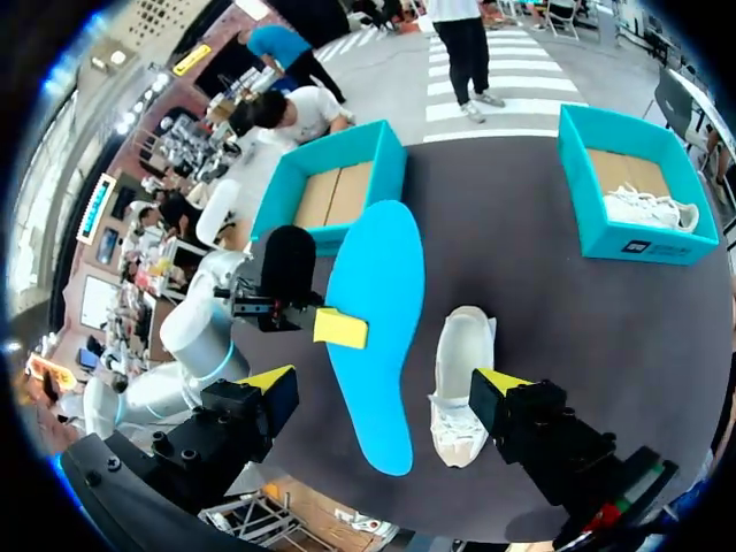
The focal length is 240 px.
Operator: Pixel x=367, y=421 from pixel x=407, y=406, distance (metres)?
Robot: 0.279 m.
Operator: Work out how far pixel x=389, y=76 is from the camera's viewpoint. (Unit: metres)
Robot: 2.096 m.
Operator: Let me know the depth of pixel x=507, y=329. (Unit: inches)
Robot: 15.5 in.
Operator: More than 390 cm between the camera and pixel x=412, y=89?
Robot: Nope.
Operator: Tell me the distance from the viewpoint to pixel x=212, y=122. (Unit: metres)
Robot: 3.047 m.
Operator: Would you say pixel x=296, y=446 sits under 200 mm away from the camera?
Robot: Nope.
